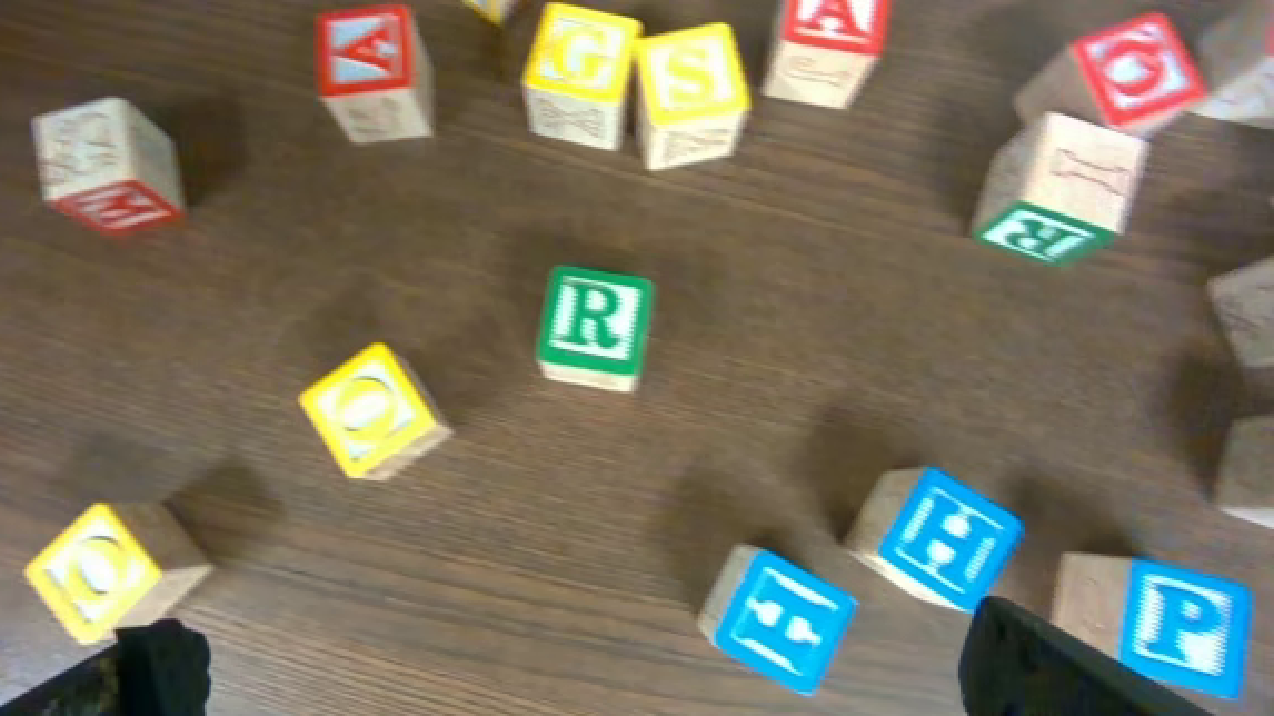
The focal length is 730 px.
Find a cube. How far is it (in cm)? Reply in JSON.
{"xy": [110, 181], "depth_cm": 23.1}
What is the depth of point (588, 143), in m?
0.254
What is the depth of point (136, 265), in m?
0.260
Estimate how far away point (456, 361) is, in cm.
24.7
